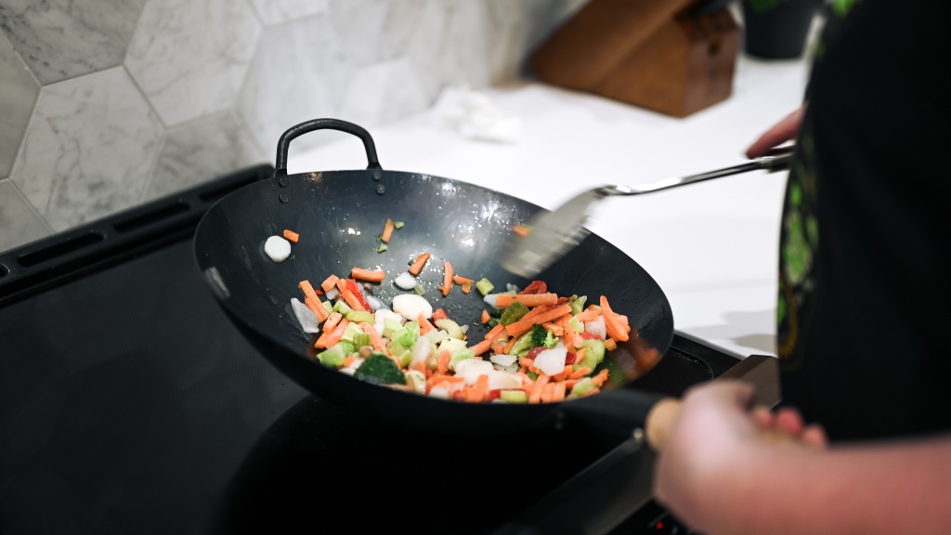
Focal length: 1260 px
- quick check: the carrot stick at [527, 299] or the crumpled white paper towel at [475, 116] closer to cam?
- The carrot stick is closer.
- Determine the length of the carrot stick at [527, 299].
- Probably 4.2 centimetres.
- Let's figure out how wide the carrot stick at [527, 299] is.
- Around 0.8 centimetres across.
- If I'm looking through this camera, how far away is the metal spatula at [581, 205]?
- Its depth is about 84.2 centimetres.
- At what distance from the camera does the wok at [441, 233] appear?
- About 91.2 centimetres from the camera.
